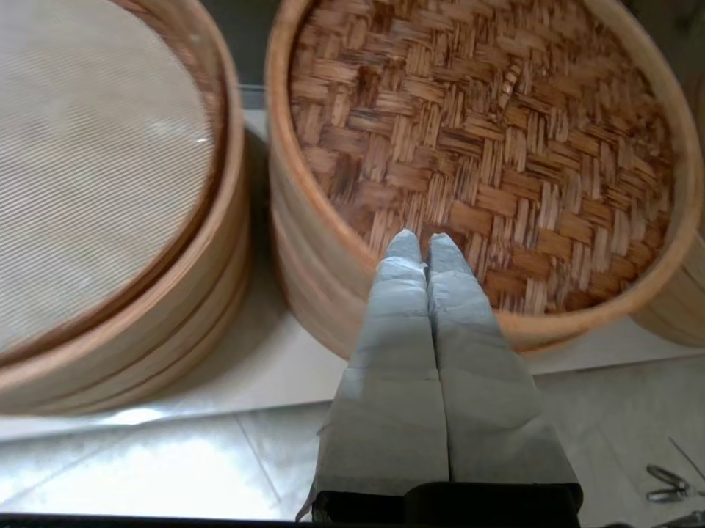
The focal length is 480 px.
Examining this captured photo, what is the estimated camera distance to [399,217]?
0.793 feet

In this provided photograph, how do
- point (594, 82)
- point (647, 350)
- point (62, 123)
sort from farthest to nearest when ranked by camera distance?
point (647, 350)
point (594, 82)
point (62, 123)

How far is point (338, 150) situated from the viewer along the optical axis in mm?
246

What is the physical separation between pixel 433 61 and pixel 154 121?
15.1 cm

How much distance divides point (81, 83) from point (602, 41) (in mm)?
303

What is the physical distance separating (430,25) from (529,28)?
0.214 ft

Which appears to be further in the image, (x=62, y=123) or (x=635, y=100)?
(x=635, y=100)

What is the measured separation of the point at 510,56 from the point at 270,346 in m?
0.283

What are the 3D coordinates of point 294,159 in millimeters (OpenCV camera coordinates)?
(-27, -49, 229)

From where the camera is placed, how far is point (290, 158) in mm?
230

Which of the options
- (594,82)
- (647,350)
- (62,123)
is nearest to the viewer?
(62,123)

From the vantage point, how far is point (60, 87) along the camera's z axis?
0.693 feet

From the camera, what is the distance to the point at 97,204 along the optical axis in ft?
0.662

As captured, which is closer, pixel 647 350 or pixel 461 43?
pixel 461 43

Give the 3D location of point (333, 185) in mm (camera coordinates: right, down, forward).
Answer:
(-9, -39, 242)

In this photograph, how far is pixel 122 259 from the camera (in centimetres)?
19.8

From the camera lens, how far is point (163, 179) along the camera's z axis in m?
0.211

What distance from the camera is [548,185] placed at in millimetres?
259

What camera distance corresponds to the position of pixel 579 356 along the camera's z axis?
45.9 cm

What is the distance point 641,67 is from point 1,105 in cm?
35.9

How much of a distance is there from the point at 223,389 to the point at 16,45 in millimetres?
270

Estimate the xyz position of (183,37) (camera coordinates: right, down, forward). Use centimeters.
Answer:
(-8.0, -10.8, 23.3)
